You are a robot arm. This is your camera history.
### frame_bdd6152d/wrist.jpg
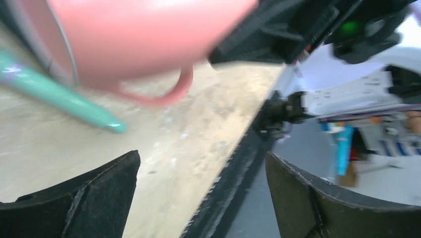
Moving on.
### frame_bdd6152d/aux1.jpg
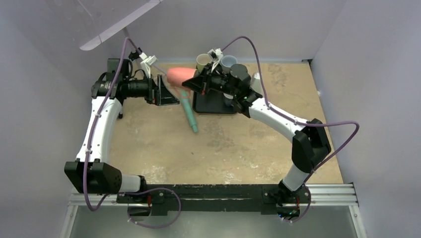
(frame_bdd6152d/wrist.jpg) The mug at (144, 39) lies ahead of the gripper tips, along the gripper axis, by 1.0 cm.
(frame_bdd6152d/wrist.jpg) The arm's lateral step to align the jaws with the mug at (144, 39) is 2.3 cm to the left.
